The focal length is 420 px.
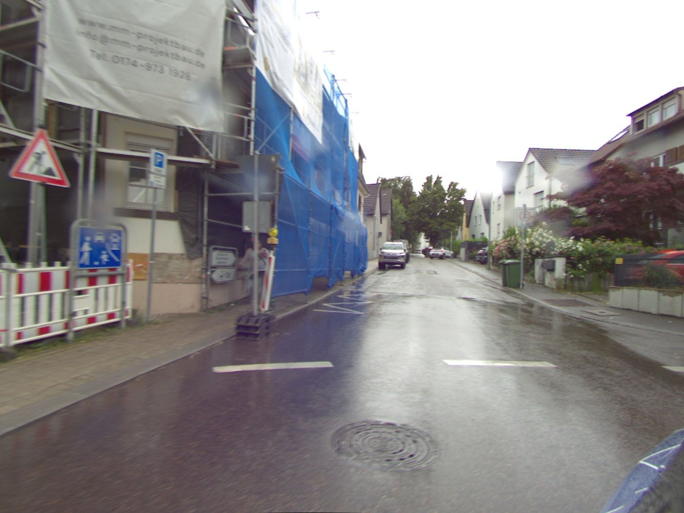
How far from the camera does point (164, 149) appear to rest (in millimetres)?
8613

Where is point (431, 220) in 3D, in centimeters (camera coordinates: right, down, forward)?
(1312, -508, 6352)

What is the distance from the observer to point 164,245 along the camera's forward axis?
27.7 feet

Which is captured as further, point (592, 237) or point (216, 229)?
point (592, 237)

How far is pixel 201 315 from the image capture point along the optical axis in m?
8.39

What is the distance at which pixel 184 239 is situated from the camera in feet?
28.2

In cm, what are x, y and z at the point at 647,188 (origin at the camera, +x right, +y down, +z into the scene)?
(1149, -248, 1689)

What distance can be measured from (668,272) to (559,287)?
576cm

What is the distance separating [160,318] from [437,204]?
61.8 metres

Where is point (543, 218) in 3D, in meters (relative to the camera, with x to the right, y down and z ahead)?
(9.04, -1.68, 19.88)

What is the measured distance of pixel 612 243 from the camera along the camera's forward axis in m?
15.8

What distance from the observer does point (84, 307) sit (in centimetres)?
748

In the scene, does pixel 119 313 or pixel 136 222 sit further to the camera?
pixel 136 222

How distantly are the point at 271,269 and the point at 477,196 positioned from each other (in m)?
64.6

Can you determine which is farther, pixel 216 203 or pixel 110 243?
pixel 216 203

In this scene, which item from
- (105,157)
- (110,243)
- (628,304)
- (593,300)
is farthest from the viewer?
(593,300)

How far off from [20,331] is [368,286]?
459 inches

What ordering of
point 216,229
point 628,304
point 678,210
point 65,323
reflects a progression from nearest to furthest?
point 65,323
point 216,229
point 628,304
point 678,210

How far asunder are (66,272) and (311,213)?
6.25m

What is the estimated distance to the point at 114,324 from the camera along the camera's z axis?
6.84 meters

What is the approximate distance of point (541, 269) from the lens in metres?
18.7

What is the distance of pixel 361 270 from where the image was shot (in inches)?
791

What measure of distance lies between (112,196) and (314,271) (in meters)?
5.27
